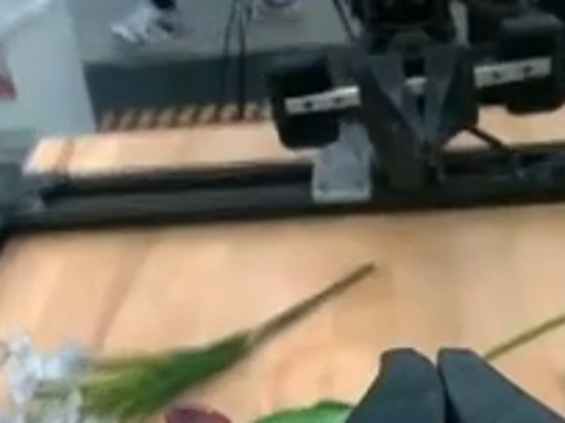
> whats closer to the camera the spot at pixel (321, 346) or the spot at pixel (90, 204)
The spot at pixel (321, 346).
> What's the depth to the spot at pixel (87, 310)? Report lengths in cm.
About 73.4 cm.
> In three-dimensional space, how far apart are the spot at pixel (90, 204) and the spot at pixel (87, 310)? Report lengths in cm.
About 13.7 cm.
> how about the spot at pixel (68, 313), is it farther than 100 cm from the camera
No.
